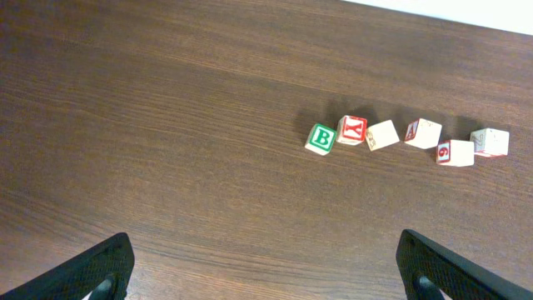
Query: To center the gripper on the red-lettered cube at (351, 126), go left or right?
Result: Looks like right.
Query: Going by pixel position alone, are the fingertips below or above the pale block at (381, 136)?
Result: The fingertips appear below the pale block at (381, 136) in the frame.
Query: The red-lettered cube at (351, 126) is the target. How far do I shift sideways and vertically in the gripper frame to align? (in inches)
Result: It's 4.3in to the right and 2.1in down in the gripper's frame.
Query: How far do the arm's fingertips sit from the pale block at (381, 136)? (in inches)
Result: Roughly 11.9in.
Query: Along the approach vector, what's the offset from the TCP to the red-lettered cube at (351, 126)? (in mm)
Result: Looks like 259mm.
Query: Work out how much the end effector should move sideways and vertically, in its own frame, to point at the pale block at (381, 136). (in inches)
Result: The alignment correction needed for the pale block at (381, 136) in the gripper's frame is 5.9in to the right and 2.6in down.
